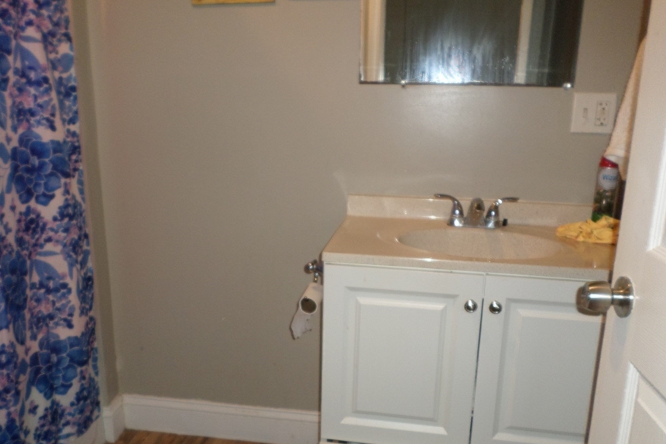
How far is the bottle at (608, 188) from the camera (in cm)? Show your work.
Edge pixels: (604, 156), (596, 221)
Actual size ≈ 18.6 cm
Size in pixels = sqrt((604 - 596)^2 + (221 - 156)^2) = 65 px
Focal length ≈ 570 px
Distance = focal length * actual size / size in pixels = 570 * 18.6 / 65 = 163.1 cm
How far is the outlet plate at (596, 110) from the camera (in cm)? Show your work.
Edge pixels: (571, 112), (616, 112)
Actual size ≈ 13.0 cm
Size in pixels = 616 - 571 = 45 px
Distance = focal length * actual size / size in pixels = 570 * 13.0 / 45 = 164.7 cm
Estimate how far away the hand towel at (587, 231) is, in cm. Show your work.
Edge pixels: (556, 228), (618, 233)
Actual size ≈ 17.2 cm
Size in pixels = sqrt((618 - 556)^2 + (233 - 228)^2) = 62 px
Distance = focal length * actual size / size in pixels = 570 * 17.2 / 62 = 158.1 cm
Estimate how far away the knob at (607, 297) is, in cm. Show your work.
Edge pixels: (576, 296), (634, 296)
Actual size ≈ 9.2 cm
Size in pixels = 634 - 576 = 58 px
Distance = focal length * actual size / size in pixels = 570 * 9.2 / 58 = 90.4 cm
